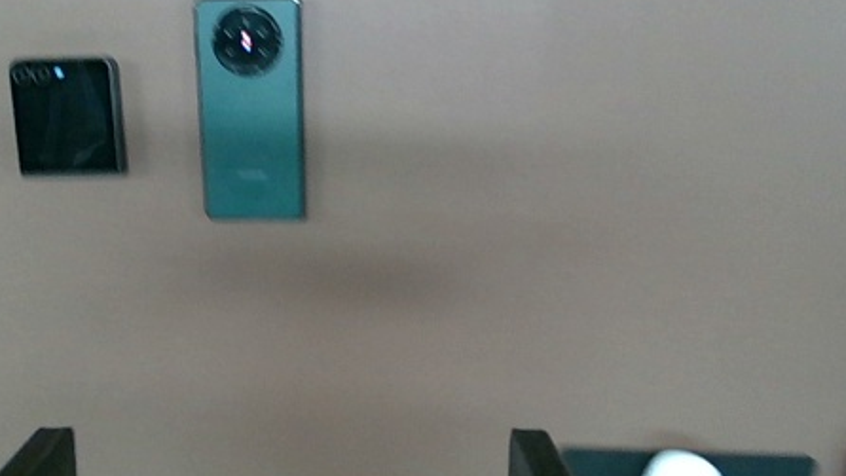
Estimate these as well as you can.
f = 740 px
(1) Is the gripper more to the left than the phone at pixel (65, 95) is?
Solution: no
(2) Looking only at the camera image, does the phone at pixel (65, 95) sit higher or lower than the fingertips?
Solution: higher
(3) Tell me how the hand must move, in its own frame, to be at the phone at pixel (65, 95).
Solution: left 0.180 m, then up 0.083 m, then forward 0.351 m
